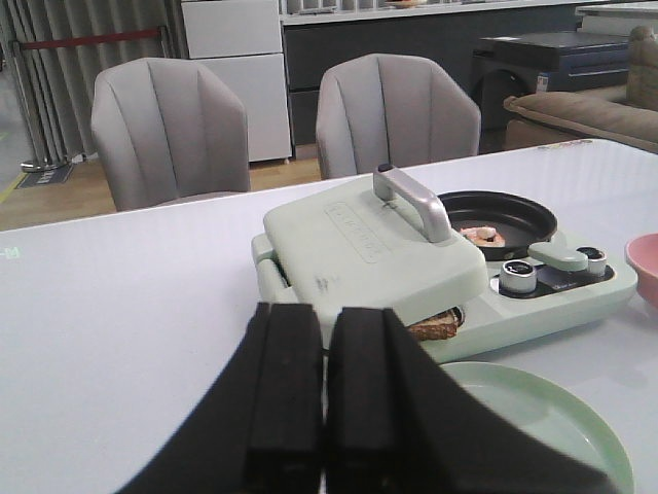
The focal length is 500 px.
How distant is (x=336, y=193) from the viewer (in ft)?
1.99

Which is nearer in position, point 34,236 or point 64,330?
point 64,330

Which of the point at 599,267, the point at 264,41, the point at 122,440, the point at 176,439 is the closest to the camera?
the point at 176,439

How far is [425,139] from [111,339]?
3.723 ft

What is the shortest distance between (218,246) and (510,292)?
0.43 meters

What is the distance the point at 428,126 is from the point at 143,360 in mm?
1159

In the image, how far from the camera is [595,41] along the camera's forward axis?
2.12 metres

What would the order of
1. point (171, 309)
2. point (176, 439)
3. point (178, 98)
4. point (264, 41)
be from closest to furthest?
point (176, 439) < point (171, 309) < point (178, 98) < point (264, 41)

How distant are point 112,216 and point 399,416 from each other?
0.90 metres

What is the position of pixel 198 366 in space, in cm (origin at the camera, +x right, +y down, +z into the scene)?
(-13.3, 14.5, 51.4)

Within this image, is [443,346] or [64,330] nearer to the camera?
[443,346]

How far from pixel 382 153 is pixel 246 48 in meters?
2.04

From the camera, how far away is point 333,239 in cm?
51.6

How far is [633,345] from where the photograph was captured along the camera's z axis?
0.51 m

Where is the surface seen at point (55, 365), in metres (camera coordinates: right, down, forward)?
(-0.286, 0.147, 0.529)

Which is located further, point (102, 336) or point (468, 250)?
point (102, 336)

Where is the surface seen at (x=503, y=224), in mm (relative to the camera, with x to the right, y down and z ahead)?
(221, 1, 644)

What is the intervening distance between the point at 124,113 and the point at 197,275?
1.13 metres

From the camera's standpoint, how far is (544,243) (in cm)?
51.6

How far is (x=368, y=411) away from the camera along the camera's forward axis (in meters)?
0.08

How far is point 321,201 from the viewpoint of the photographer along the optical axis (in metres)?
0.60

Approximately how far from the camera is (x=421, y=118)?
4.877ft

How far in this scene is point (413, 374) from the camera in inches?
3.33
